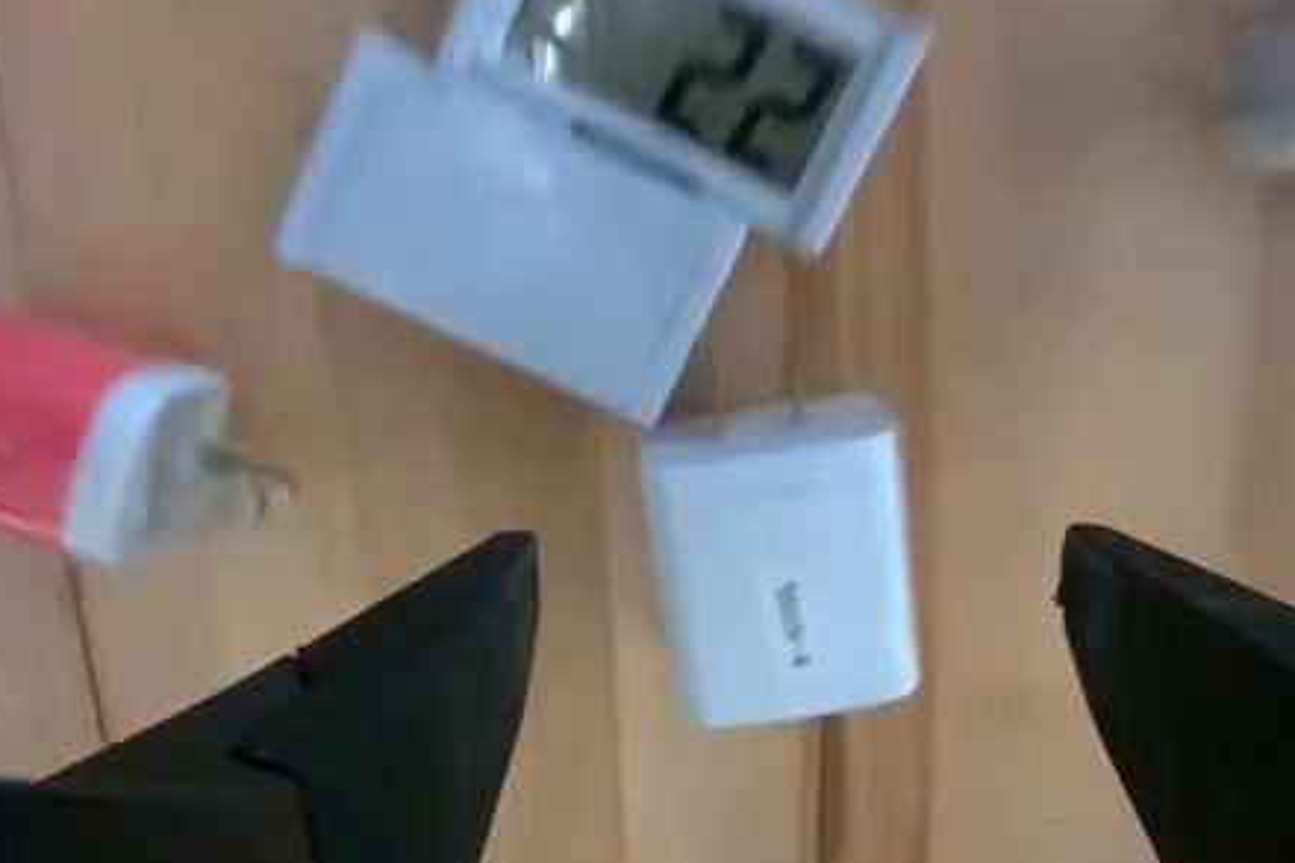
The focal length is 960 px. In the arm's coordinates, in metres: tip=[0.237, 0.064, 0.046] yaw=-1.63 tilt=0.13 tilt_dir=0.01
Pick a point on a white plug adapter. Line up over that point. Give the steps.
White plug adapter: at (772, 481)
Spot straight below the gripper: (803, 488)
Offset right in the image: about -0.005 m
Offset up in the image: about 0.001 m
Image right, in the arm's axes = (cos(yaw), sin(yaw)) = (cos(-1.63), sin(-1.63)) = (-0.059, -0.998)
Image up, in the arm's axes = (-sin(yaw), cos(yaw)) = (0.998, -0.059)
Move = offset right * image right + offset up * image up = -0.005 * (-0.059, -0.998) + 0.001 * (0.998, -0.059) = (0.001, 0.005) m
Target = tip + move = (0.237, 0.064) + (0.001, 0.005) = (0.238, 0.069) m
Distance to move = sqrt(0.001^2 + 0.005^2) = 0.005 m
Lined up already (within 0.02 m)? 0.005 < 0.02, so yes
